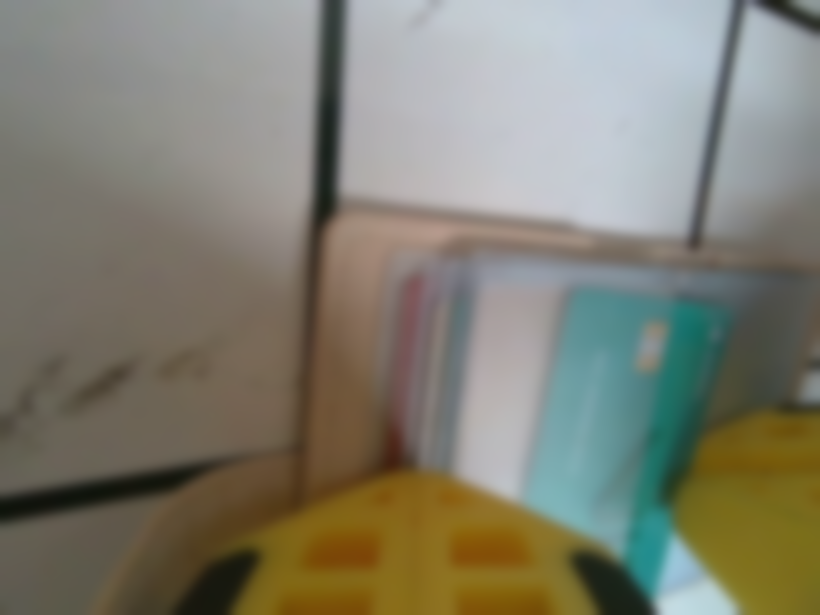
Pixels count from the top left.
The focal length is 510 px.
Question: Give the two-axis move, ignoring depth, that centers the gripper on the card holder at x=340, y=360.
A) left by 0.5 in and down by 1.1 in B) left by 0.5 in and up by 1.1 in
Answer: B

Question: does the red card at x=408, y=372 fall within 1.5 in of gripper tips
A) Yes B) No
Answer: A

